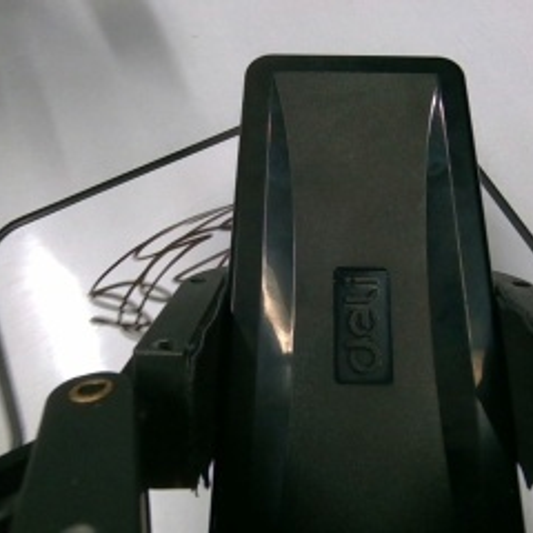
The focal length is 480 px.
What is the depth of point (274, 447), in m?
0.071
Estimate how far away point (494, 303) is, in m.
0.078
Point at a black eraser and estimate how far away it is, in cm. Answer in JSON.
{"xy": [356, 292], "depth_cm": 7.8}
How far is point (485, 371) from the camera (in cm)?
7.4
